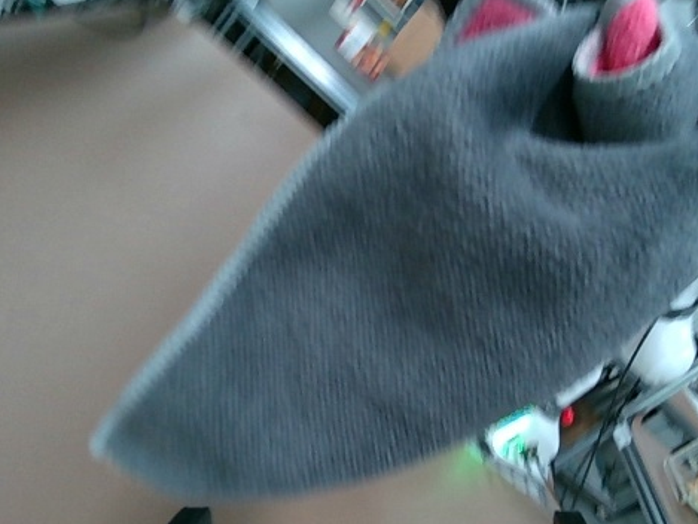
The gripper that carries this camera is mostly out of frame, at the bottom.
Query: Which ways, and how much each, should the gripper shift so its fingertips land on the towel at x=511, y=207 (cm)?
Result: 3.4 cm right, 8.8 cm up and 0.7 cm back to get there.
